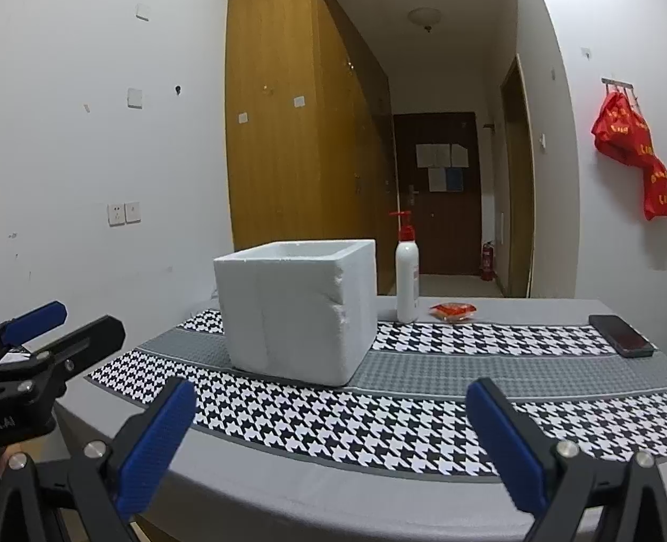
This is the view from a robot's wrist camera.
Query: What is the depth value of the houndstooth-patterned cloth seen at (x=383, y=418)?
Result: As far as I can tell, the houndstooth-patterned cloth seen at (x=383, y=418) is 32.0 centimeters from the camera.
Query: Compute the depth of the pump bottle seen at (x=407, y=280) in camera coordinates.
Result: The pump bottle seen at (x=407, y=280) has a depth from the camera of 56.3 centimeters.
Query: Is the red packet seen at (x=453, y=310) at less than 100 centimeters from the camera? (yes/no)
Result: Yes
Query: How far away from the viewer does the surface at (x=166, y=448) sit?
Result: The surface at (x=166, y=448) sits 8.0 centimeters from the camera.
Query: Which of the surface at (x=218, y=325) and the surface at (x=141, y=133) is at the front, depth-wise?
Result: For the surface at (x=218, y=325) versus the surface at (x=141, y=133), closer to the camera is the surface at (x=218, y=325).
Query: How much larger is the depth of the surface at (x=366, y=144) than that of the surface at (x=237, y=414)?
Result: The surface at (x=366, y=144) is more remote from the camera than the surface at (x=237, y=414) by 220.3 centimeters.
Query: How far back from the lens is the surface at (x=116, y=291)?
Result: The camera's distance to the surface at (x=116, y=291) comes out to 112.5 centimeters.
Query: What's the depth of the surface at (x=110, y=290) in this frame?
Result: The camera is separated from the surface at (x=110, y=290) by 109.7 centimeters.
